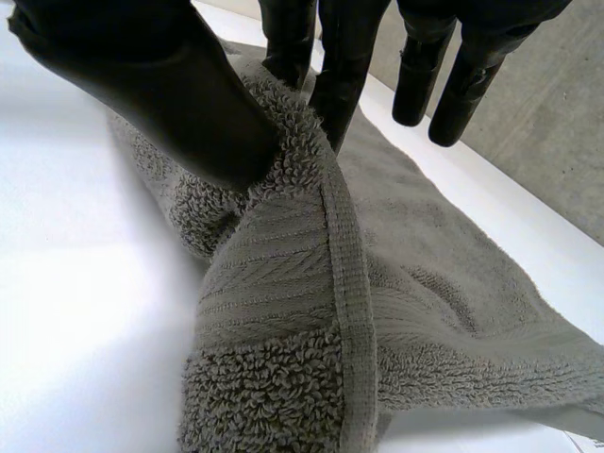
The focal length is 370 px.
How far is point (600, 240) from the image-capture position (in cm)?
56.5

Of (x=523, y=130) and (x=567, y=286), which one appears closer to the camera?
(x=567, y=286)

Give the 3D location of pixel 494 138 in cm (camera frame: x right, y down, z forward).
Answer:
(35.8, -15.6, 67.7)

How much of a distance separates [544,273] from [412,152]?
238 mm

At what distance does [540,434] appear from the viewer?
0.711 feet

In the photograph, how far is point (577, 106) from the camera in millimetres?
577

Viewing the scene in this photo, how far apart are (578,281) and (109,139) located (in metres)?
0.524

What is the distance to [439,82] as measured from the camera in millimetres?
753

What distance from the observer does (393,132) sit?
59.6cm

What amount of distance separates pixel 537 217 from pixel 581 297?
0.168m

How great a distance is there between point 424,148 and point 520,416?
456mm

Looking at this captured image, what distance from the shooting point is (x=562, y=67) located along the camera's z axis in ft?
1.930

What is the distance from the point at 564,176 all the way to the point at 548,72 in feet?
0.570

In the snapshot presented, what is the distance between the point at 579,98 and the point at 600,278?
288 millimetres

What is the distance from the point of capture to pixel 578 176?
1.907 feet

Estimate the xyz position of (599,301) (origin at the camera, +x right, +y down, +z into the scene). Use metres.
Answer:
(0.352, 0.092, 0.431)

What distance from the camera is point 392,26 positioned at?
82.3 centimetres

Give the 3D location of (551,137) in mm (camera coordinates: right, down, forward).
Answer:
(416, -142, 606)

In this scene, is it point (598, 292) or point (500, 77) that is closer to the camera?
point (598, 292)

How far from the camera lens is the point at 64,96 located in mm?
288
